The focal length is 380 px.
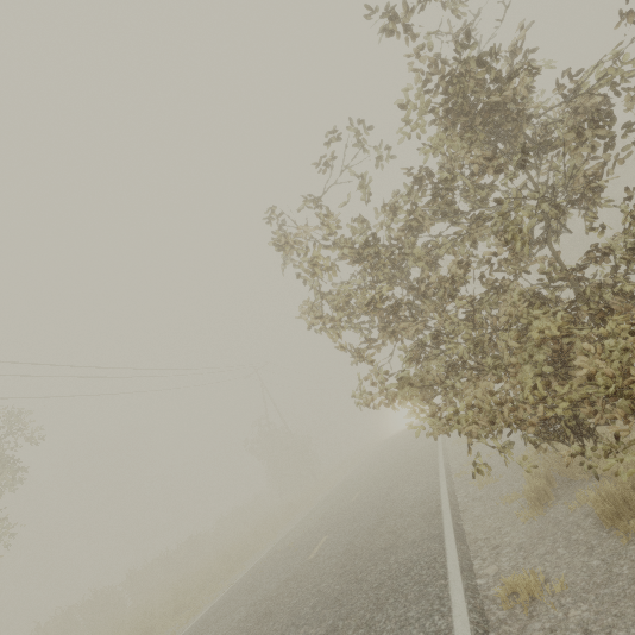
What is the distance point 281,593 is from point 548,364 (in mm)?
7029

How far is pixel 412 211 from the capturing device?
4513 millimetres

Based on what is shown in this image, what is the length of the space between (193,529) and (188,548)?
3465 centimetres

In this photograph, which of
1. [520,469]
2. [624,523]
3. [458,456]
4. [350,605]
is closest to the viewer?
[624,523]

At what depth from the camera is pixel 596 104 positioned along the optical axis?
423 cm

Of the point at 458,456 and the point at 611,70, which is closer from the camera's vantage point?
the point at 611,70

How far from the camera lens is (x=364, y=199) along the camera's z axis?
5.09 meters

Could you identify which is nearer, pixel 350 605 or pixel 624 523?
pixel 624 523

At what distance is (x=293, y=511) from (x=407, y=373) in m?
20.3

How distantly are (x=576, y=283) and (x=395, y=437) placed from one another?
3430 centimetres

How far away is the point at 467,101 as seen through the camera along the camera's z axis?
4.02 meters

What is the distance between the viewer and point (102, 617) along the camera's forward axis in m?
18.4

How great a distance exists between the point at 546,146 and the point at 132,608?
2301 cm

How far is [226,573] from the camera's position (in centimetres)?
1397

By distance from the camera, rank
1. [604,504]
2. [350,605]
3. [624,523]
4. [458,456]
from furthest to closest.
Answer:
[458,456], [350,605], [604,504], [624,523]

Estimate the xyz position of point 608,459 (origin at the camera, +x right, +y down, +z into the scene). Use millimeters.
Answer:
(2584, 1266, 3188)

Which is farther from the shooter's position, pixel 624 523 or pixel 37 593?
pixel 37 593

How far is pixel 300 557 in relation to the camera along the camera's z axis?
32.1 feet

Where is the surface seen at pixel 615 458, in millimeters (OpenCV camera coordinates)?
(2627, 1246, 3161)
